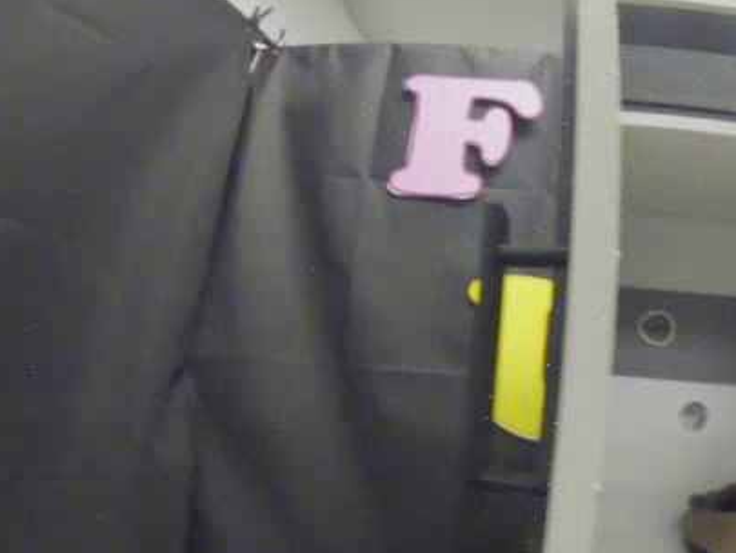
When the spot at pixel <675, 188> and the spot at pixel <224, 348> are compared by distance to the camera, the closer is the spot at pixel <675, 188>.
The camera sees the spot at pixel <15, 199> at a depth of 27.6 inches.
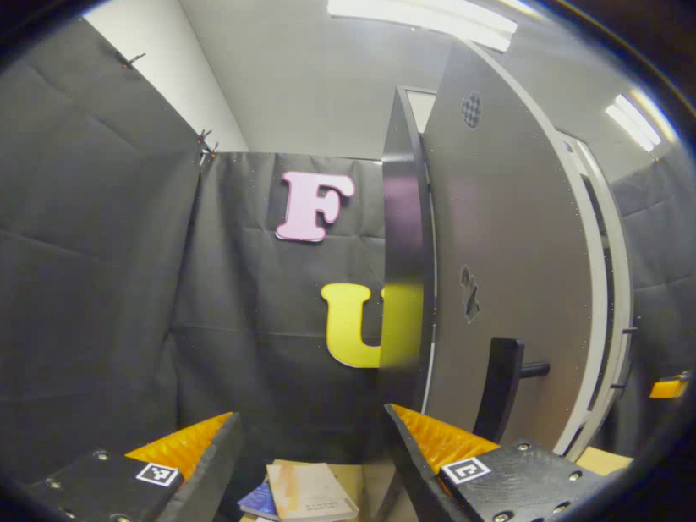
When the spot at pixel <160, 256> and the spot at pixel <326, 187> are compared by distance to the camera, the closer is the spot at pixel <160, 256>.
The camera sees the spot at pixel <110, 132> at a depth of 16.5 inches.
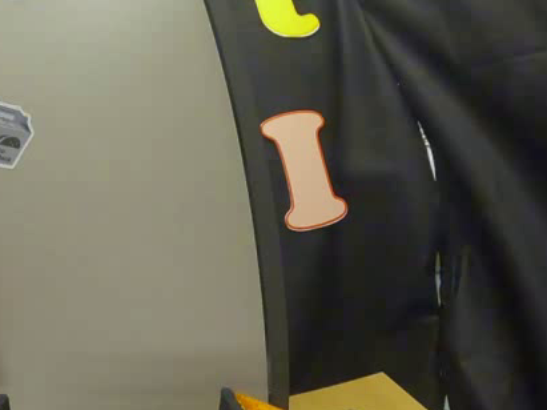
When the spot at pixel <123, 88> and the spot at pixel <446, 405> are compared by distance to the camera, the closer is the spot at pixel <123, 88>.
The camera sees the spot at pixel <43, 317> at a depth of 9.3 inches.
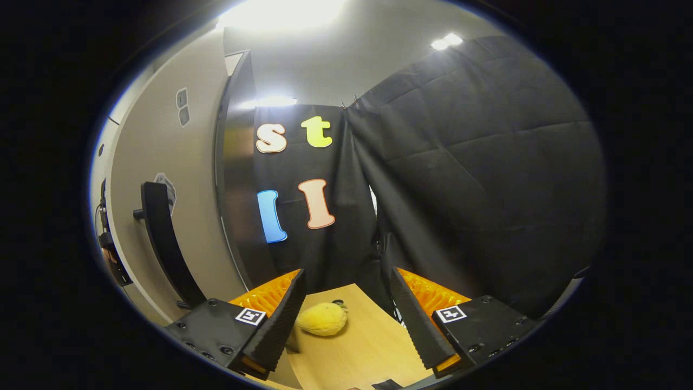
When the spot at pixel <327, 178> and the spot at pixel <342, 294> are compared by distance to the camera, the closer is the spot at pixel <342, 294>.
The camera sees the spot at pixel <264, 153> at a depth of 35.9 inches.
